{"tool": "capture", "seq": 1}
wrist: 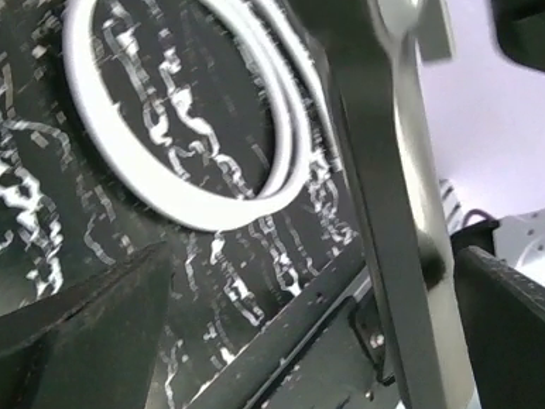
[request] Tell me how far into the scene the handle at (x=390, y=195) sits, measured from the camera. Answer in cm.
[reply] 14.1cm
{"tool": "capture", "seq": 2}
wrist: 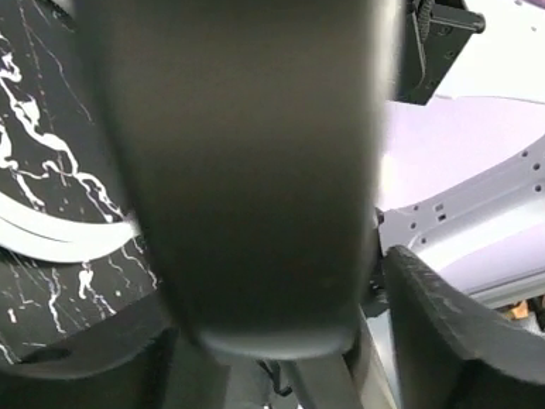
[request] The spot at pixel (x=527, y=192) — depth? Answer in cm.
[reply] 42.2cm
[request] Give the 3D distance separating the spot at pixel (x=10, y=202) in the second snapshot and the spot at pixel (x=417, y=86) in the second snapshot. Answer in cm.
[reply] 25.2cm
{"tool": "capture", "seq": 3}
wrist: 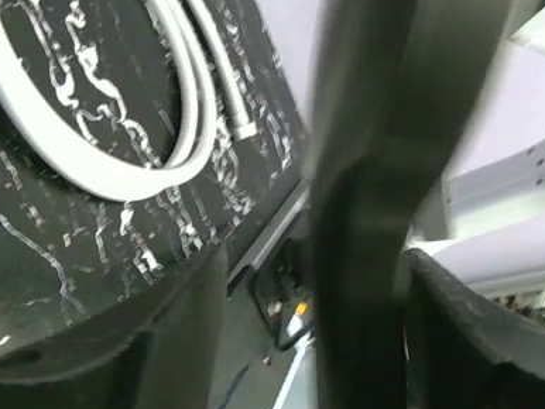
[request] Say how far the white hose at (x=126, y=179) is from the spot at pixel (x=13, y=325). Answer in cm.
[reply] 12.9cm
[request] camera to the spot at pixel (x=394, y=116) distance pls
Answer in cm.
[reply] 8.6cm
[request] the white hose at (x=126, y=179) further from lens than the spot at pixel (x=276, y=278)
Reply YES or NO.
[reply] NO
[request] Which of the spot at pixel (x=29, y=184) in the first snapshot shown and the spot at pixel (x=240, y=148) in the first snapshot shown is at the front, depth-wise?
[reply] the spot at pixel (x=29, y=184) in the first snapshot shown
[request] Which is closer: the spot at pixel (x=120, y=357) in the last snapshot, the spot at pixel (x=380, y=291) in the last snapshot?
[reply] the spot at pixel (x=120, y=357) in the last snapshot
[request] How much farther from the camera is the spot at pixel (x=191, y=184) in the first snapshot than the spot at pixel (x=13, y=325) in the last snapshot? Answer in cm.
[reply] 11.8cm
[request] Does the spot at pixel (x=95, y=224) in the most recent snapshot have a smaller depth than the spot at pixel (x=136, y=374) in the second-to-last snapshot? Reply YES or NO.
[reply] NO
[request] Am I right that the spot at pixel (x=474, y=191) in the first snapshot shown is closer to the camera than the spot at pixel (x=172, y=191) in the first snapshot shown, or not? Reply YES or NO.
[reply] NO
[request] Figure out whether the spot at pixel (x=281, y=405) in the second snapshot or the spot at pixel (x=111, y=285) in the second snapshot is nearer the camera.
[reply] the spot at pixel (x=111, y=285) in the second snapshot
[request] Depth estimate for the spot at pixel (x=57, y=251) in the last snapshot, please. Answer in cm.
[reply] 36.6cm
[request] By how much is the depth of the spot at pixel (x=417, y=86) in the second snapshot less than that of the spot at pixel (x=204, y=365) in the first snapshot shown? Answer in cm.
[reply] 12.8cm
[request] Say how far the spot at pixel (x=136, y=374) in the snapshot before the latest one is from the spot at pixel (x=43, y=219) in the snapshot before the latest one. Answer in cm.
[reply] 31.6cm
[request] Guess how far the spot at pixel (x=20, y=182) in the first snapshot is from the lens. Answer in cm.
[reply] 34.1cm
